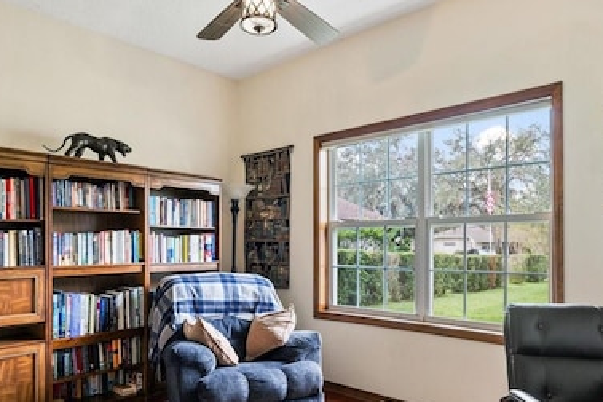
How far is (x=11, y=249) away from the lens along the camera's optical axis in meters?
2.87

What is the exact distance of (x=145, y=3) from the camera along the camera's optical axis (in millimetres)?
3301

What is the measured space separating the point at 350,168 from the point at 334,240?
61cm

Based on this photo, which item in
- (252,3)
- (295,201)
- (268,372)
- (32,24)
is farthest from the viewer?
(295,201)

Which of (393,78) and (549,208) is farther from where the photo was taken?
(393,78)

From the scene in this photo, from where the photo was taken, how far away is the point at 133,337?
3.40m

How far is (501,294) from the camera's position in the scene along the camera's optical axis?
305 centimetres

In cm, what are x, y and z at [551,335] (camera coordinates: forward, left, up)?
(208, -109, -60)

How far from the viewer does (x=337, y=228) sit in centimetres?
397

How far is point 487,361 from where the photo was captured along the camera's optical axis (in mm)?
2922

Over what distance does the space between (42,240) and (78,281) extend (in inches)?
23.0

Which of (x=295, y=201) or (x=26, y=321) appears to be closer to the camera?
(x=26, y=321)

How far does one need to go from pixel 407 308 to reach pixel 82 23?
3.21 metres

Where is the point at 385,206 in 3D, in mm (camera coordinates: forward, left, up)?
(3692, -641, -55)

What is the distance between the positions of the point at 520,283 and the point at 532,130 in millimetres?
952

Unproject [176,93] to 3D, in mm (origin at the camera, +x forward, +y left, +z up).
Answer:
(4247, 1121, 943)

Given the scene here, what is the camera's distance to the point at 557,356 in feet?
6.80

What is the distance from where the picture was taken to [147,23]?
3576mm

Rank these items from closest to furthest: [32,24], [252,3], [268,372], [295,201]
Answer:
[252,3]
[268,372]
[32,24]
[295,201]

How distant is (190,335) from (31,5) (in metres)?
2.51

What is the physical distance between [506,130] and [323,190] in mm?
1468

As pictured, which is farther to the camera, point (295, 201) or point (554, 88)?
point (295, 201)

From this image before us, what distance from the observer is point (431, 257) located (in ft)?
11.1
